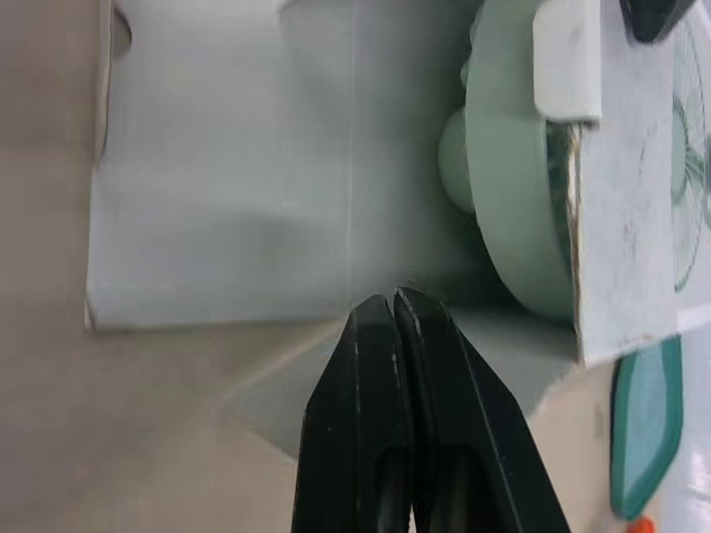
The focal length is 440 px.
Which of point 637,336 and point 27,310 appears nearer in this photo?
point 27,310

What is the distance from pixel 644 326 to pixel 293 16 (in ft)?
0.501

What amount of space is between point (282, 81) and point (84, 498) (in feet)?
0.415

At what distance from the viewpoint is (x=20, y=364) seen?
0.314 ft

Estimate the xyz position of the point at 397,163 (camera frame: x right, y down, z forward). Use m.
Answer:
(0.016, -0.040, 0.175)

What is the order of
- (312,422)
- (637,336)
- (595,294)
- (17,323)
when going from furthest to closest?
1. (637,336)
2. (595,294)
3. (17,323)
4. (312,422)

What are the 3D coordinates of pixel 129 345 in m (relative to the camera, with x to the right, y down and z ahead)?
(-0.056, 0.020, 0.111)

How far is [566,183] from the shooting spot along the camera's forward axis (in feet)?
0.374

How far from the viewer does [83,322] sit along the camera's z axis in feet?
0.340

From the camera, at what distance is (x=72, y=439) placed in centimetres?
10.3

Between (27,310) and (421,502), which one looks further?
(27,310)

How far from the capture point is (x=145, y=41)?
4.43 inches

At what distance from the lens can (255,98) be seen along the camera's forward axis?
0.136 metres

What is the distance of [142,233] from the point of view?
112mm

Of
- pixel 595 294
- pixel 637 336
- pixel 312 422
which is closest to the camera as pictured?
pixel 312 422

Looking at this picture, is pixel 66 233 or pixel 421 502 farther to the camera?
pixel 66 233

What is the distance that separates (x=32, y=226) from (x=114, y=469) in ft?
0.199

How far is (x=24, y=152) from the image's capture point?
0.315 ft

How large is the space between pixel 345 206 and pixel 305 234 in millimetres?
21

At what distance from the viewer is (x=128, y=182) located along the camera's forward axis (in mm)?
110

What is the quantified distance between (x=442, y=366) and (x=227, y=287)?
0.263 ft

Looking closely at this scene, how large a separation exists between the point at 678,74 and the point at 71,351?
9.05 inches

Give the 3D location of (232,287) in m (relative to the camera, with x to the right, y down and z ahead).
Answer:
(-0.036, 0.006, 0.130)
